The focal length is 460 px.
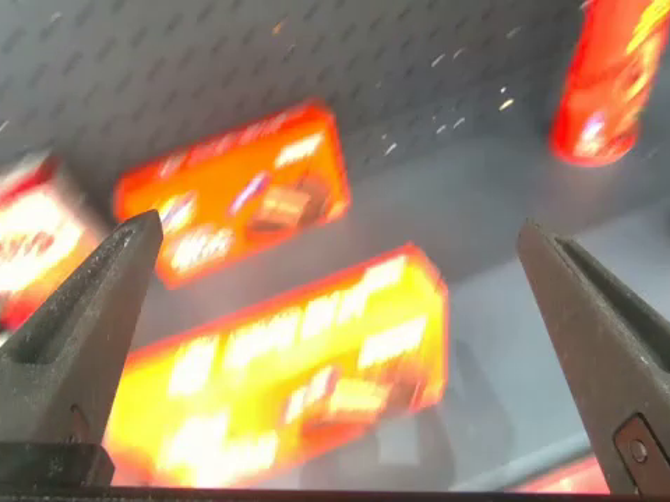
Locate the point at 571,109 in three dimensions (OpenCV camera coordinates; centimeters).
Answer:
(19.5, -11.8, 39.1)

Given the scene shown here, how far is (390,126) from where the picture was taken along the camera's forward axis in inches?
16.82

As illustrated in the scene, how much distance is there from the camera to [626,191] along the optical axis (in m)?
0.386

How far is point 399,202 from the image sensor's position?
42.2cm

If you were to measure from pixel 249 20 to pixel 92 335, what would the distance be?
305 millimetres

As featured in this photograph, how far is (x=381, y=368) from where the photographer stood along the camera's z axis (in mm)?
248

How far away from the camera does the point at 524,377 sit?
0.966 ft

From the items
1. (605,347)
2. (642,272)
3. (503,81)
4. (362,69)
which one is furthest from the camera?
(503,81)

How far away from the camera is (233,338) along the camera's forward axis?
22.7 cm

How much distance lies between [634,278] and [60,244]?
41.3cm

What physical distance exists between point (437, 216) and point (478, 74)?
142 mm

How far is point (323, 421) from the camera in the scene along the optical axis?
264 millimetres

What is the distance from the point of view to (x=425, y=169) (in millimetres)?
446

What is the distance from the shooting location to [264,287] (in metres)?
0.380

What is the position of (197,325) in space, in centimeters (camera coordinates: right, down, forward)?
(-11.3, 6.1, 36.4)

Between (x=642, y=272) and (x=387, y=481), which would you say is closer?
(x=387, y=481)

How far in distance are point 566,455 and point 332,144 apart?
26.5 centimetres

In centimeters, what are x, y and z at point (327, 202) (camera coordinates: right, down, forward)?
(-0.8, -4.3, 40.6)

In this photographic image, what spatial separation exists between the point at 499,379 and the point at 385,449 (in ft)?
0.279

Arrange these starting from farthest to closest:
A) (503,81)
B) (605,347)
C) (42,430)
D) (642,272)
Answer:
(503,81) > (642,272) > (605,347) > (42,430)

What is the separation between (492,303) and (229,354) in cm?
20.1

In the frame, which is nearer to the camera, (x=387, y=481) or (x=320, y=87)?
(x=387, y=481)

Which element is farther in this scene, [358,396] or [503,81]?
[503,81]
